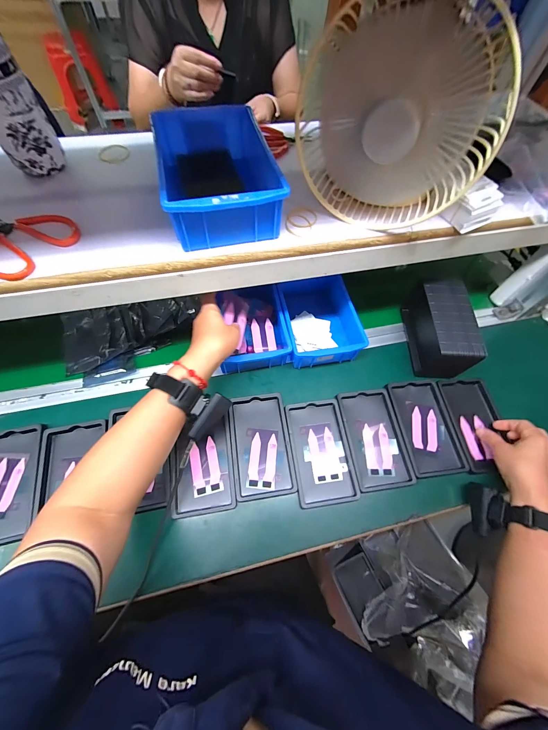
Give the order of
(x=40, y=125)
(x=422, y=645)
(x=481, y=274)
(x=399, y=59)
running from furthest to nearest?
(x=481, y=274), (x=422, y=645), (x=40, y=125), (x=399, y=59)

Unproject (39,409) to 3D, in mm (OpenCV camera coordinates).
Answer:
(-393, 74, 462)

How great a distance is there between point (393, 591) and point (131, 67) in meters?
1.375

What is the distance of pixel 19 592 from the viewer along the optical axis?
7.80 inches

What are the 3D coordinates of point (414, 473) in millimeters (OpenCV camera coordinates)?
(221, 171, 435)

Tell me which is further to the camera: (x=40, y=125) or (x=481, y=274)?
(x=481, y=274)

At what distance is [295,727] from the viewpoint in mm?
171

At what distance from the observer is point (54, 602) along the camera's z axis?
199 millimetres

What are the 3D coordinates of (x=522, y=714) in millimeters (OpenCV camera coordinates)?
(207, 292, 230)

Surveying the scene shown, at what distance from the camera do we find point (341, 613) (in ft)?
2.248

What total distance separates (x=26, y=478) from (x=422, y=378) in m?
0.669

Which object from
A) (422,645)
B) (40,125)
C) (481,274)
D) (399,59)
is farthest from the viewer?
(481,274)

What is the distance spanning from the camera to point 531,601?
318mm

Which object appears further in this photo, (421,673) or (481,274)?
(481,274)

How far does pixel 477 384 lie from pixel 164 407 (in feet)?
1.780

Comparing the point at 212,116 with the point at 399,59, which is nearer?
the point at 399,59

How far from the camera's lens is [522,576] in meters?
0.334

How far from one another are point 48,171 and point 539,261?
81.7 cm

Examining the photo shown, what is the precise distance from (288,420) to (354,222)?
0.310 metres

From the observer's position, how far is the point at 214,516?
40.1 cm

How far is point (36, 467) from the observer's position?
414 mm

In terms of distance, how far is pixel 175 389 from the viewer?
33.9 centimetres

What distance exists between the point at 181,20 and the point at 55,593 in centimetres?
105.9
